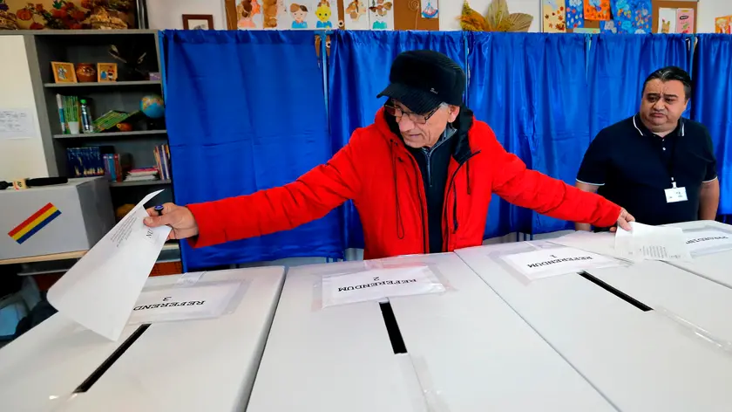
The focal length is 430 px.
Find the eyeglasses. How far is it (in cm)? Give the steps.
Pixel: (409, 114)
Opposite edges: (383, 108), (431, 116)
Span in pixels = √((431 - 383)² + (116 - 108)²) = 49 px
True span ≈ 13.9 cm
Depth = focal length × true span / span in pixels = 430 × 13.9 / 49 = 122.0 cm
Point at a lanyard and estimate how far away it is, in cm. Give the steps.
Pixel: (672, 159)
Opposite edges: (671, 187), (674, 131)
Span in pixels = √((674 - 671)² + (187 - 131)²) = 56 px
True span ≈ 23.4 cm
Depth = focal length × true span / span in pixels = 430 × 23.4 / 56 = 179.7 cm
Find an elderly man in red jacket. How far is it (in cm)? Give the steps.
Pixel: (403, 179)
Opposite edges: (149, 210), (620, 207)
Span in pixels = √((620 - 149)² + (210 - 207)²) = 471 px
True span ≈ 145.1 cm
Depth = focal length × true span / span in pixels = 430 × 145.1 / 471 = 132.5 cm
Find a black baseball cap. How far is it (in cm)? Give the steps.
Pixel: (425, 80)
Opposite edges: (389, 78), (464, 82)
Span in pixels = √((464 - 389)² + (82 - 78)²) = 75 px
True span ≈ 20.7 cm
Depth = focal length × true span / span in pixels = 430 × 20.7 / 75 = 118.7 cm
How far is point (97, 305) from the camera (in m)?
0.797
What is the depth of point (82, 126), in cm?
250.2
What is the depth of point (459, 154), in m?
1.285
